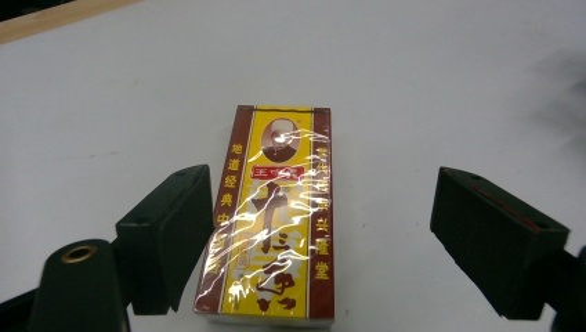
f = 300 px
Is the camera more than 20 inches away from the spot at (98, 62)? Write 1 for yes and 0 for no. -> 0
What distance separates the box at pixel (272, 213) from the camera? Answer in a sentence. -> The estimated depth of the box at pixel (272, 213) from the camera is 15 centimeters.
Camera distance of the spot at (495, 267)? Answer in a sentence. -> The spot at (495, 267) sits 7 centimeters from the camera.
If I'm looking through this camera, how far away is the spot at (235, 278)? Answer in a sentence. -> The camera is separated from the spot at (235, 278) by 13 centimeters.
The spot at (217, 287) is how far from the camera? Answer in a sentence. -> The range from the camera to the spot at (217, 287) is 13 centimeters.
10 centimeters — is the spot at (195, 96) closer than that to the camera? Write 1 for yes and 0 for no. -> 0
